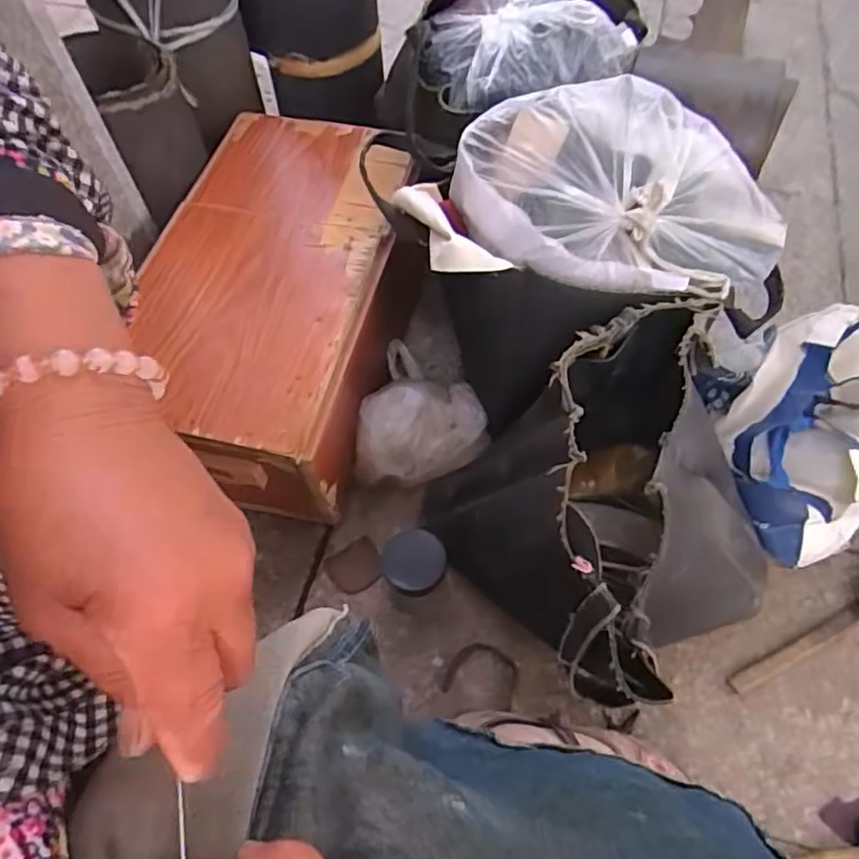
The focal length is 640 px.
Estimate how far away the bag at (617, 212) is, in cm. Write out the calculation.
Edge pixels: (456, 159), (785, 224)
True size ~ 31.3 cm
Size in the image = sqrt((785 - 456)**2 + (224 - 159)**2) = 335 px
Depth = focal length * true size / size in the image = 640 * 31.3 / 335 = 59.8 cm
